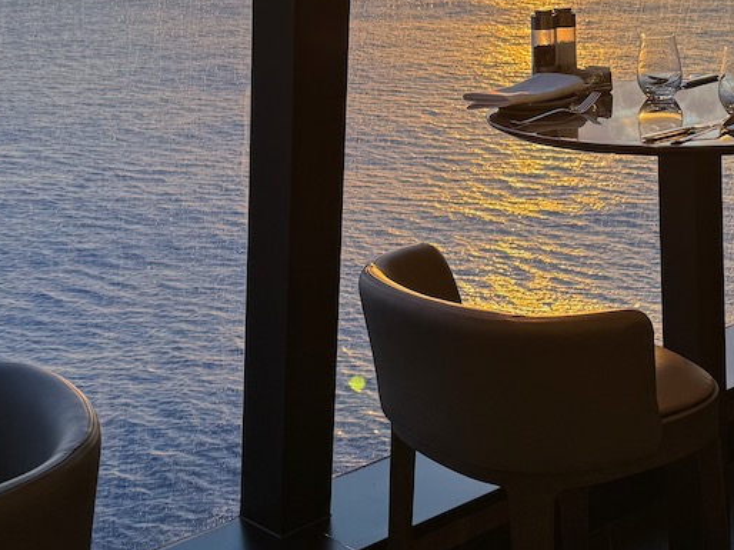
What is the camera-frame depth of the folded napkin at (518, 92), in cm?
256.1
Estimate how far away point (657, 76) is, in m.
2.729
